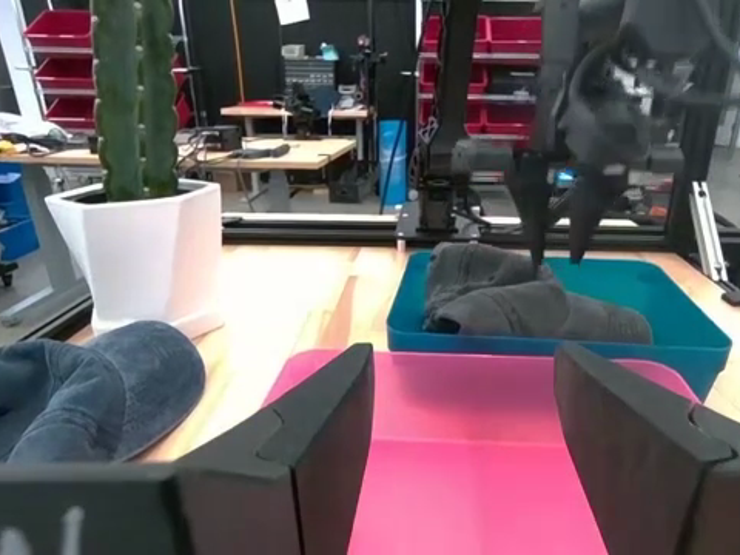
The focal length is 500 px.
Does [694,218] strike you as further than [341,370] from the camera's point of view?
Yes

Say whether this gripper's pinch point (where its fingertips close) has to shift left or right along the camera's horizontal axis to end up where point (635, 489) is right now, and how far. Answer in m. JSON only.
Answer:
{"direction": "right", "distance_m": 0.018}

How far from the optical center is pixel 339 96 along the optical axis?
4.295 m

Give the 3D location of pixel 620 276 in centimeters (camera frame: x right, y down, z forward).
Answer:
(25.4, -0.1, 48.1)

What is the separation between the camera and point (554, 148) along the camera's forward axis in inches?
14.35

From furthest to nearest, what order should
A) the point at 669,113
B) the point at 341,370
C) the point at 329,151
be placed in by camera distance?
the point at 329,151 → the point at 669,113 → the point at 341,370

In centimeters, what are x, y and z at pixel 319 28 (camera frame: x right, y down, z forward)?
(-39.8, -203.2, 413.6)

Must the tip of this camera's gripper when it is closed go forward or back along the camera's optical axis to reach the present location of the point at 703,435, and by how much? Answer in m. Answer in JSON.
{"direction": "back", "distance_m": 0.048}

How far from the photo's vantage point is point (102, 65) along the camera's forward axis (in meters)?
0.437

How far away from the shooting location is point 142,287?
47.5 centimetres

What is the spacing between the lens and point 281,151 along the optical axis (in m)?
2.168

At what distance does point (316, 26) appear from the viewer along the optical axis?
4.135 m

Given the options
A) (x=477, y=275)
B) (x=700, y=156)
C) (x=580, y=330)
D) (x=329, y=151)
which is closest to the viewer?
(x=580, y=330)

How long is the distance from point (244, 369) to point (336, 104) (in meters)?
4.129

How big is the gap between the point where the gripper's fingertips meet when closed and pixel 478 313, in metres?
0.259

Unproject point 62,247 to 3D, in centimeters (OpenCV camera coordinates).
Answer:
(-161.0, -15.8, 279.6)

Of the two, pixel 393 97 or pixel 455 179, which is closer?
pixel 455 179

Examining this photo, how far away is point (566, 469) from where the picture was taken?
0.322 meters

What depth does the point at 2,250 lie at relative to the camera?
10.296ft

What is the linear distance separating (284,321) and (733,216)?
12.960 feet

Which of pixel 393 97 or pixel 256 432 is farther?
pixel 393 97

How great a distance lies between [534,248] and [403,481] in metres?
0.207

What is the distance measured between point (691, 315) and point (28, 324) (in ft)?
9.554

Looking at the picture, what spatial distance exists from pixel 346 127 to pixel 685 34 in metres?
4.328

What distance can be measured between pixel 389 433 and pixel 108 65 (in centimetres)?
37.6

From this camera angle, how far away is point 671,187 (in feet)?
2.309

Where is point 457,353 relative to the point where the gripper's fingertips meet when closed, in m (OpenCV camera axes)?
(0.041, 0.034, 0.243)
